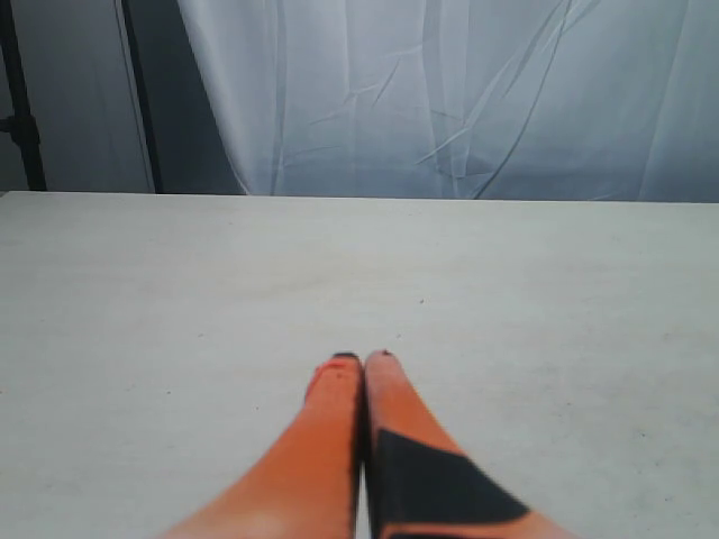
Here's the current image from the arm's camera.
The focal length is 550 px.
* **estimated depth of pixel (81, 140) (inches):** 40.6
* **camera depth of pixel (143, 97) (inches):** 40.2
* **farthest of pixel (63, 180) and pixel (397, 143):** pixel (63, 180)
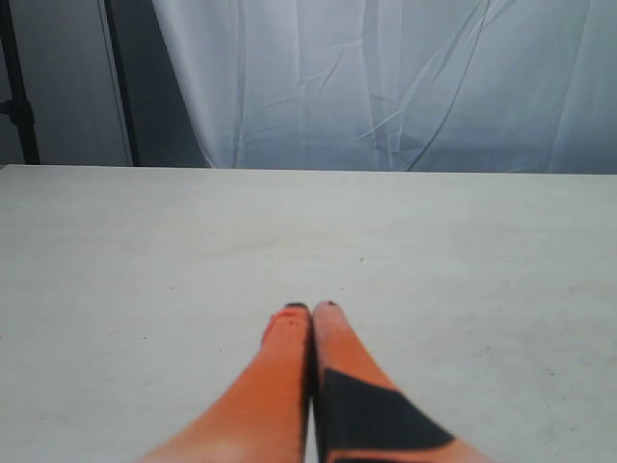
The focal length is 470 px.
* **estimated depth of pixel (467, 420) (inches):** 13.0
* **camera depth of pixel (166, 270) (inches):** 18.6
* **farthest of pixel (115, 138) and pixel (200, 115):** pixel (115, 138)
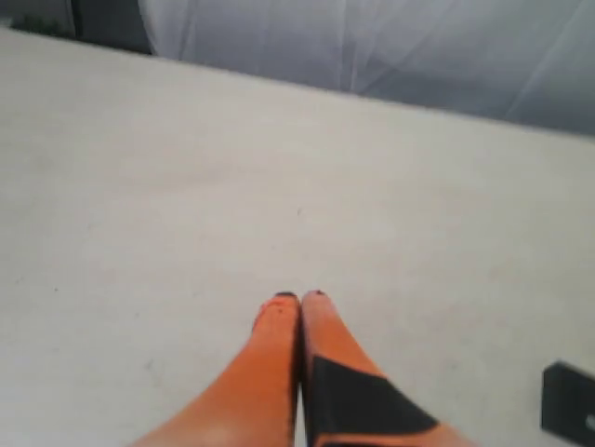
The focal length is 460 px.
* **estimated depth of pixel (83, 141) (inches):** 18.5
* **camera depth of pixel (164, 312) (inches):** 14.3
* **farthest of pixel (189, 28) and pixel (316, 392):** pixel (189, 28)
